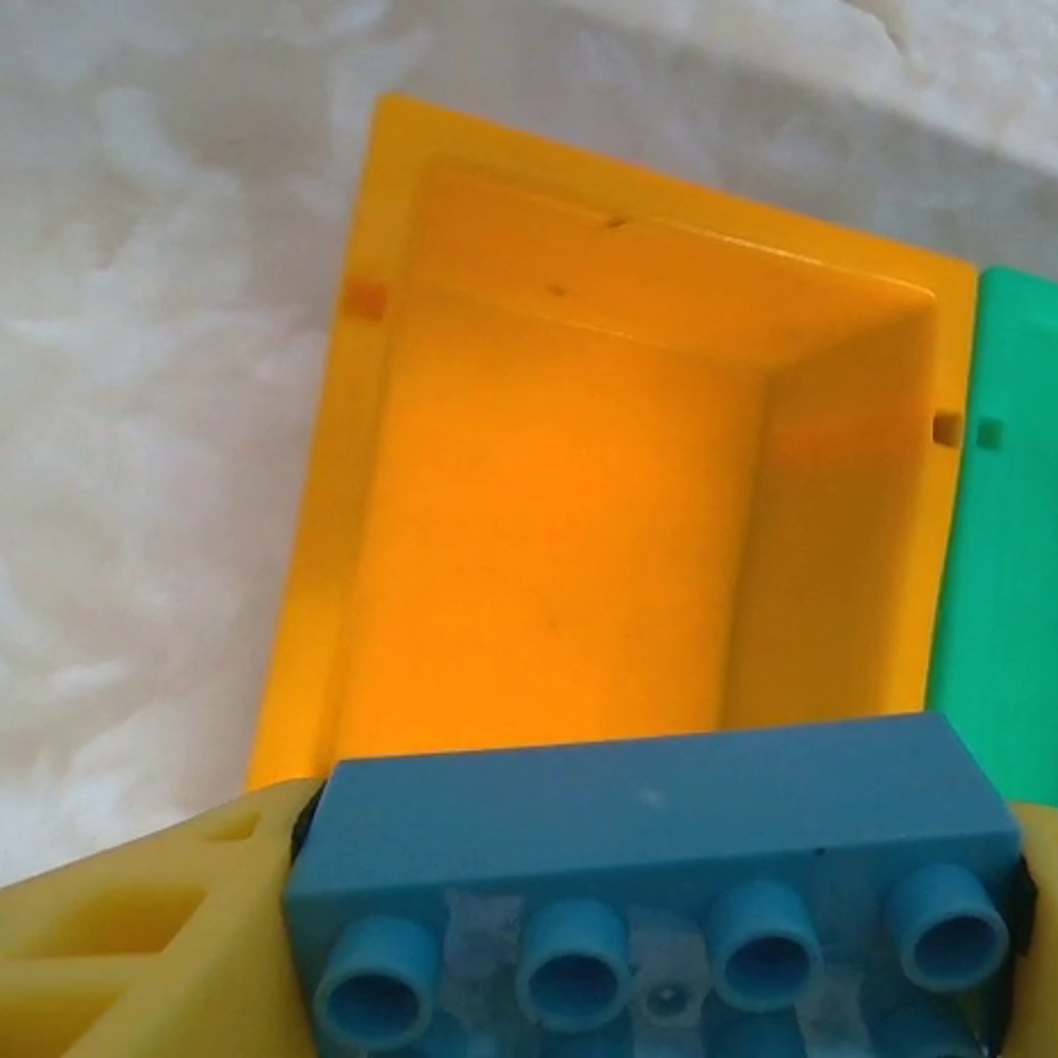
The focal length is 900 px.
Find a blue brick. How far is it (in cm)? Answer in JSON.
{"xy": [651, 820], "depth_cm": 7.8}
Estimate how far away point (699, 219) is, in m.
0.162
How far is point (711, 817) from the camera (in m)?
0.078
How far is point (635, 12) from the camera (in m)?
0.241
